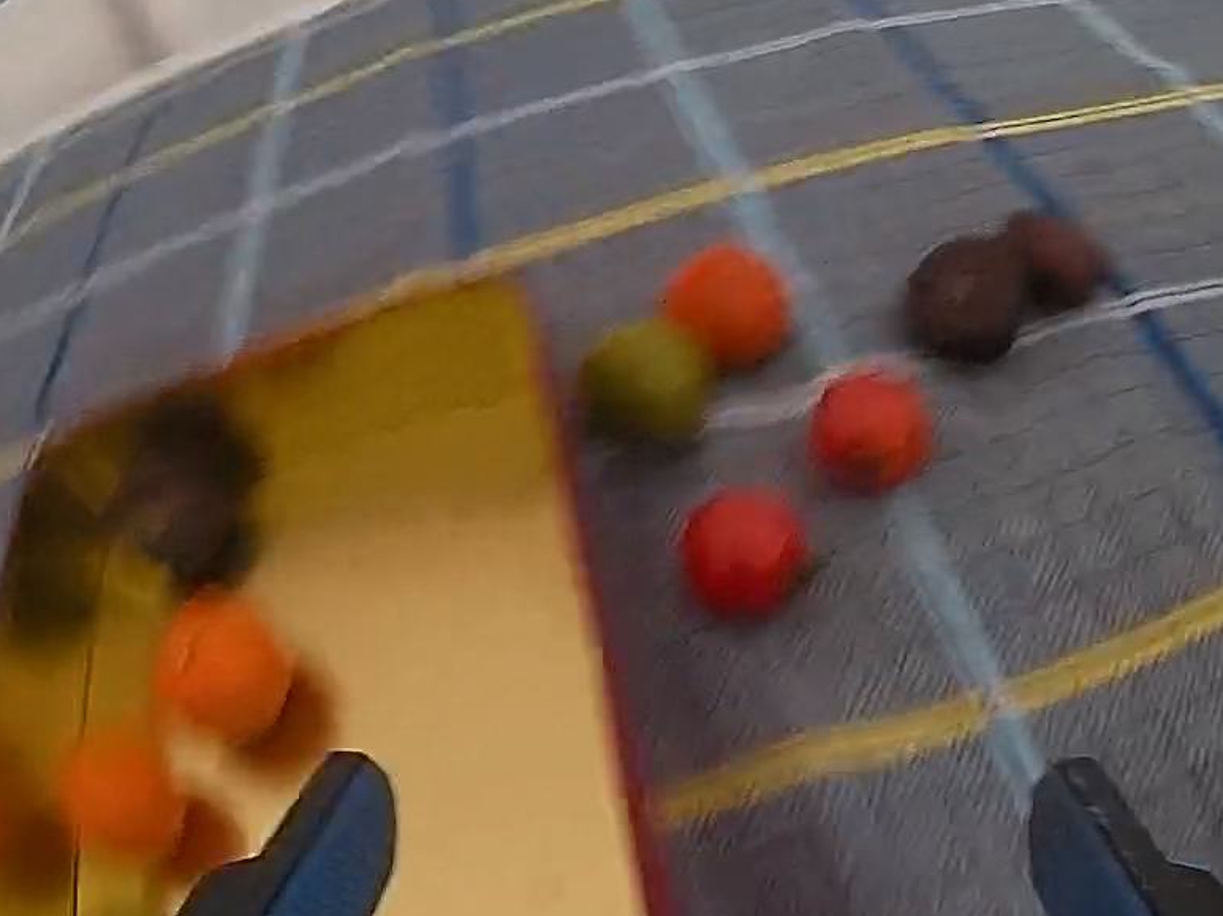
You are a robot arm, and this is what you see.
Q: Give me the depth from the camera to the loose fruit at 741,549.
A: The camera is 232 mm from the loose fruit at 741,549.
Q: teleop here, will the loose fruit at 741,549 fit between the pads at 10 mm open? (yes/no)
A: No
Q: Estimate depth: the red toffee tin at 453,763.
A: The depth is 237 mm.
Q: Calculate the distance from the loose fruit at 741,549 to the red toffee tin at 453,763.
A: About 92 mm, straight-line.
